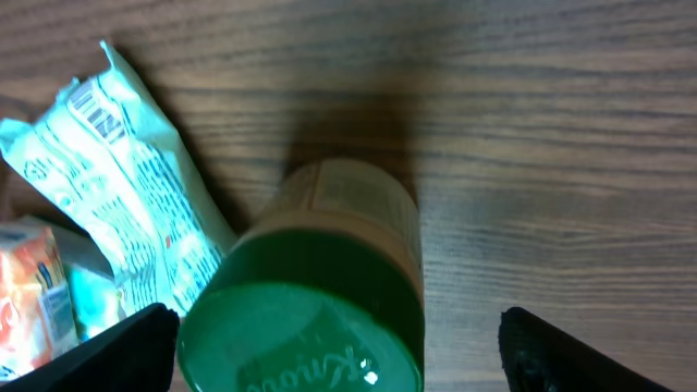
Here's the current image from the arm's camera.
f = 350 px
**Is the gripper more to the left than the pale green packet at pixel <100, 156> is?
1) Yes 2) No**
2)

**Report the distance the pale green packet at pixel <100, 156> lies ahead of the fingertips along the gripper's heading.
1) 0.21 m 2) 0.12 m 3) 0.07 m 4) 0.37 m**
3)

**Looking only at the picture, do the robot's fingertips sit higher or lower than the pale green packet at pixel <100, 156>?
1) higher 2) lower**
2)

